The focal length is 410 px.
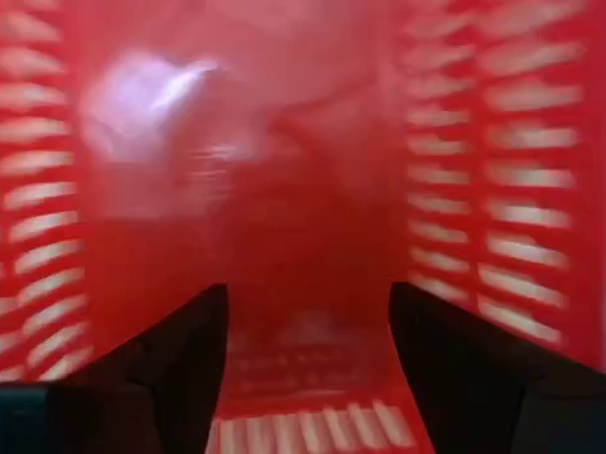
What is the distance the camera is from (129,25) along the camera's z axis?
0.110m

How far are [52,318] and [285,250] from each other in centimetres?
7.2

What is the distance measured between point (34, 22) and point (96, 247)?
0.063 m

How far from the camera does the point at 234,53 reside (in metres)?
0.114

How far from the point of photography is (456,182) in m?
0.125

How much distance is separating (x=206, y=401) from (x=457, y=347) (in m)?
0.050

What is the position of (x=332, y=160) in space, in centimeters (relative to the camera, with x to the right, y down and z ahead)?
(0.8, -2.0, 12.2)

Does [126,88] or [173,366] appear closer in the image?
[173,366]

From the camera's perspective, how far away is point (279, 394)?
13.2 cm

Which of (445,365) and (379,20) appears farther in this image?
(379,20)

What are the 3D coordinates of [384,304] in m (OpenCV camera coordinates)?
(0.026, 0.025, 0.132)

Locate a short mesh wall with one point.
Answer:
(297, 426)

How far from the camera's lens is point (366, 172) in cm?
12.5

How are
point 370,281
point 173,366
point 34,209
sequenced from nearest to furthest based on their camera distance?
point 173,366, point 34,209, point 370,281

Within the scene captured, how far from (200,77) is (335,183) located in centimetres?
4.9

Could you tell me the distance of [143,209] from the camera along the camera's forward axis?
0.116 metres

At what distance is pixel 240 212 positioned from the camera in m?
0.120

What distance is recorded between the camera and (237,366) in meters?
0.129
